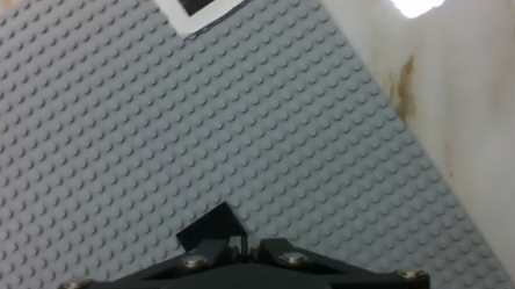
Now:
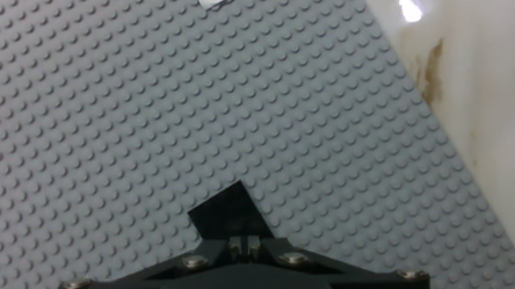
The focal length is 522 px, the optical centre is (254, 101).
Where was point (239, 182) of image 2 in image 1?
[224, 204]
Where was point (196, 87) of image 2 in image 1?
[178, 114]
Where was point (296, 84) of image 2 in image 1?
[274, 106]
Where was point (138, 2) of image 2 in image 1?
[118, 36]
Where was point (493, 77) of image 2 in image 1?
[464, 89]
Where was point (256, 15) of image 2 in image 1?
[232, 42]
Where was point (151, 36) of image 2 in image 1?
[132, 67]
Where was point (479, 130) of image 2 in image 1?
[453, 142]
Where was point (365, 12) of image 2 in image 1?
[337, 34]
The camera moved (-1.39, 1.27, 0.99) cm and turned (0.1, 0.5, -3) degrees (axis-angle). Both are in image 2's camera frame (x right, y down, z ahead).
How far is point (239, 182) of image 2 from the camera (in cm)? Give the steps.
In image 1: (224, 204)
Lens distortion: small
With the camera's turn undone = (224, 204) rotated by (-0.1, -0.5, 3) degrees = (214, 203)
Parallax in x = 214 − 239 = -25 px
Pixels from centre = 214 − 254 = -40 px
Depth = (focal length × move right − pixels from centre × move ahead) ÷ parallax = (522 × (-1.39) − (-40) × 0.99) ÷ (-25) = (-725.58 − (-39.6)) ÷ (-25) = -685.98 ÷ (-25) = 27.4 cm
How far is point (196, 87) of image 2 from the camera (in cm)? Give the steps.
In image 1: (178, 114)
Lens distortion: small
With the camera's turn undone = (178, 114) rotated by (-0.1, -0.5, 3) degrees = (173, 111)
Parallax in y = 111 − 87 = 24 px
Pixels from centre = 111 − 101 = 10 px
Depth = (focal length × move down − pixels from centre × move ahead) ÷ parallax = (522 × 1.27 − 10 × 0.99) ÷ 24 = (662.94 − 9.9) ÷ 24 = 653.04 ÷ 24 = 27.2 cm
